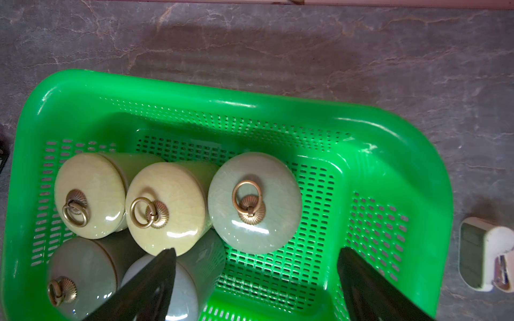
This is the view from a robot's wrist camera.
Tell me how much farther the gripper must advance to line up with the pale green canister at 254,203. Something like 0.050 m.
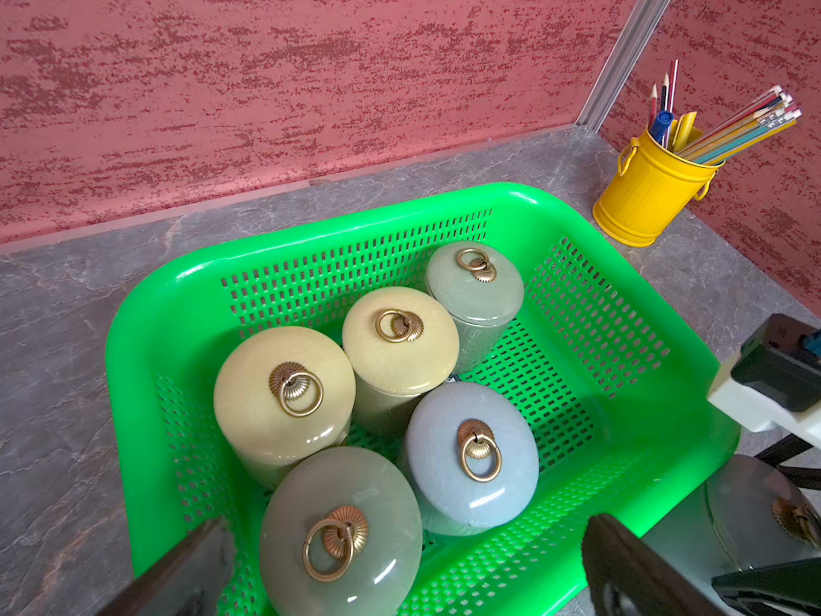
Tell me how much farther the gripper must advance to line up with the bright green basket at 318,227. Something like 0.220 m.
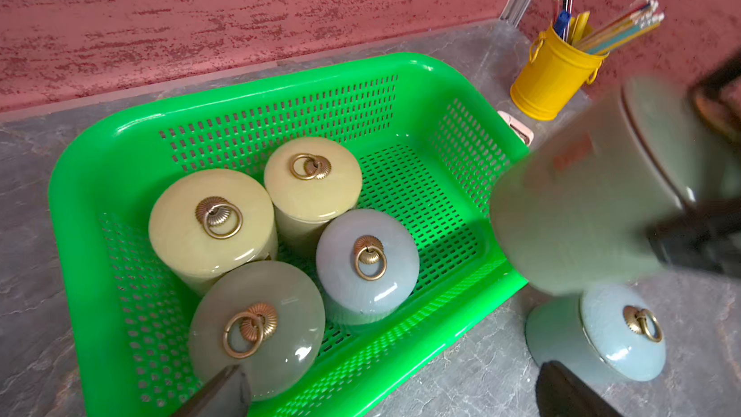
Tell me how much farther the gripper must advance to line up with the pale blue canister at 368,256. Something like 0.122 m.
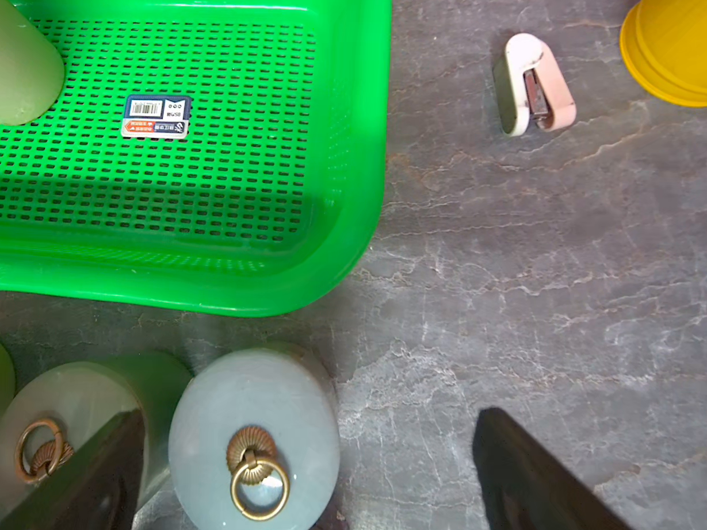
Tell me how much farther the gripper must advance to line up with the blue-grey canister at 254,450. Something like 0.046 m.
